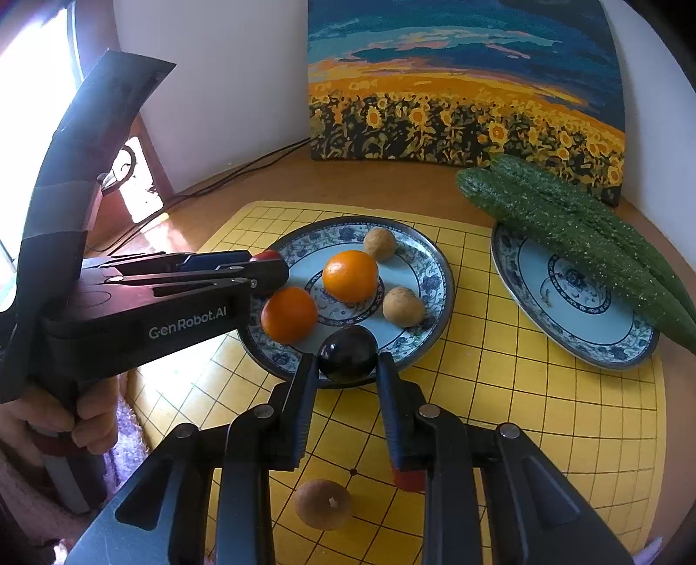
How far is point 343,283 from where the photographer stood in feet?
0.520

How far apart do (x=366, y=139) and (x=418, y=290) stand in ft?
0.888

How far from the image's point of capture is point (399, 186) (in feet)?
0.950

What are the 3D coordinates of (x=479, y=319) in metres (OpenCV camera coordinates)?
(0.085, 0.018, 0.158)

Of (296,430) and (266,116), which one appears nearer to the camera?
(296,430)

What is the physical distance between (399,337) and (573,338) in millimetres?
118

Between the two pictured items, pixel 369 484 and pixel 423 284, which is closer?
pixel 369 484

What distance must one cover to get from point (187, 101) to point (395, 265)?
0.467m

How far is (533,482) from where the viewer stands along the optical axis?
1.73 inches

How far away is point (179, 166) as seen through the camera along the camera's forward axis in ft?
1.306

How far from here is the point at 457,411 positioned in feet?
0.404

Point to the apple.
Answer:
(266, 255)

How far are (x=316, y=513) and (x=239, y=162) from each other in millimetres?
531

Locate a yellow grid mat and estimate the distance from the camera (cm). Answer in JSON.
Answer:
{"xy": [522, 413], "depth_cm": 11.3}

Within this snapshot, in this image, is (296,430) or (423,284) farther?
(423,284)

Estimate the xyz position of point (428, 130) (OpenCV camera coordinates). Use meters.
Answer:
(0.107, -0.216, 0.301)

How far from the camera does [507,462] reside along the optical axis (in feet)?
0.169

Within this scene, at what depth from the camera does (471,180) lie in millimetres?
184

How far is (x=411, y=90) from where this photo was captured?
0.912ft
